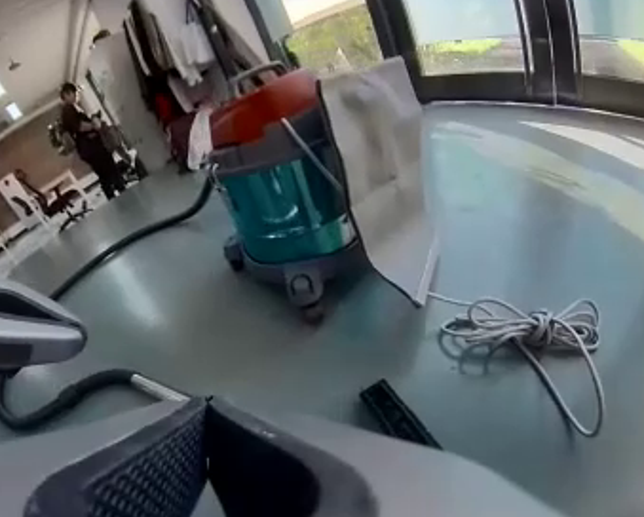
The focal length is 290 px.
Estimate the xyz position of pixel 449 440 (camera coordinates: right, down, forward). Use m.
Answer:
(0.197, 0.250, 0.387)

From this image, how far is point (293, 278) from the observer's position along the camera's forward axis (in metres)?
0.57

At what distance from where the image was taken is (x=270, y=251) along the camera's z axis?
1.955 ft

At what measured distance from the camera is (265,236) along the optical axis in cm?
57.9

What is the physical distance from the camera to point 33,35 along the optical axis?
1998 millimetres

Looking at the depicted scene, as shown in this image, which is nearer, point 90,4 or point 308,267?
point 308,267

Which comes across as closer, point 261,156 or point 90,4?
point 261,156

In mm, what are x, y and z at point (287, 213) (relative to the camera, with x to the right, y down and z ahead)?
(-62, -84, 540)

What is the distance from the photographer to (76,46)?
307.2 cm

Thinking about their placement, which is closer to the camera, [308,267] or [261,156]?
[261,156]

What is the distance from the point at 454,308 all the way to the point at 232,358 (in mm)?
447

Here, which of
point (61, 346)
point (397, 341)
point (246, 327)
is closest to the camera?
point (61, 346)

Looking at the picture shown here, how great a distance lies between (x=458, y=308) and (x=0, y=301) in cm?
67.2

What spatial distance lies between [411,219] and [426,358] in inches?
10.26

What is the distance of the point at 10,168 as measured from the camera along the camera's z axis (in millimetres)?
3704

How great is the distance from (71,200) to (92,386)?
12.982 ft

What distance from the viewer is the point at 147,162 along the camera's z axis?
295.1cm

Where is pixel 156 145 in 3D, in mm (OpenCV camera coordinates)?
(-1766, -1308, 2689)

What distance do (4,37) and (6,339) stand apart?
483.1 centimetres

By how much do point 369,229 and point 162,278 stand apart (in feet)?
2.35

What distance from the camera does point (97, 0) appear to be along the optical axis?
2044 mm

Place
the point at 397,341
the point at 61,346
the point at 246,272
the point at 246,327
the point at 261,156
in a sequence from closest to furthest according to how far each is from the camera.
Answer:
the point at 61,346 < the point at 261,156 < the point at 397,341 < the point at 246,327 < the point at 246,272

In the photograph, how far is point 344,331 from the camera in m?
0.57
